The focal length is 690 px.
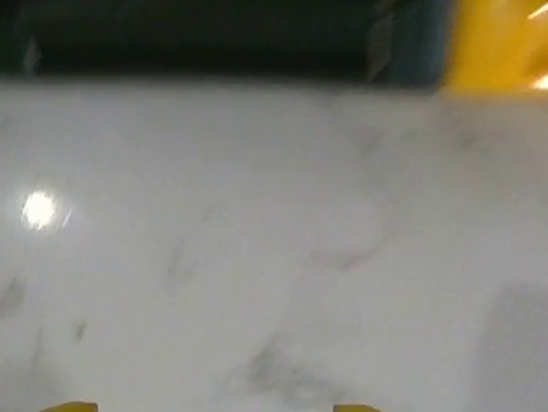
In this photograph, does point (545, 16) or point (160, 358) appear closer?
point (545, 16)

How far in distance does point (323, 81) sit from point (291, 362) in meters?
0.082

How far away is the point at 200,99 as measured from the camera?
0.204 meters

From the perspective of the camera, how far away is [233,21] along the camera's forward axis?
0.528 feet

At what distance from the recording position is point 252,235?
0.203m

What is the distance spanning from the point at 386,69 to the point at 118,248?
0.323ft

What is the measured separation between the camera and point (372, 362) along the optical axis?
198 millimetres

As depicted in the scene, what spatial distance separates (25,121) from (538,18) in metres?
0.150

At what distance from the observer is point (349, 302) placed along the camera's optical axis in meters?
0.199

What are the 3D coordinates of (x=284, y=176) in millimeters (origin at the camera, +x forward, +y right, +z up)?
(201, 3, 9)

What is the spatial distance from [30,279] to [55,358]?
26mm

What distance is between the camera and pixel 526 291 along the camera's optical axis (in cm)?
19.2

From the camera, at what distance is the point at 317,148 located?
0.655 feet

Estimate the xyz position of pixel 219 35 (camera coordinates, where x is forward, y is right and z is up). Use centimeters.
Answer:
(16.4, -1.3, 4.1)

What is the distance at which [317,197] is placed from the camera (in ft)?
0.656

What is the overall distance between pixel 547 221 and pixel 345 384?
7.0 cm

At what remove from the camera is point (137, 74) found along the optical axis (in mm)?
176

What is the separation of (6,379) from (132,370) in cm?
4.3

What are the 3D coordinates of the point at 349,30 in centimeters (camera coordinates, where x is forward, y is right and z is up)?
(15.8, 1.7, 4.0)

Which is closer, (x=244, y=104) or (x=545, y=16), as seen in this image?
(x=545, y=16)
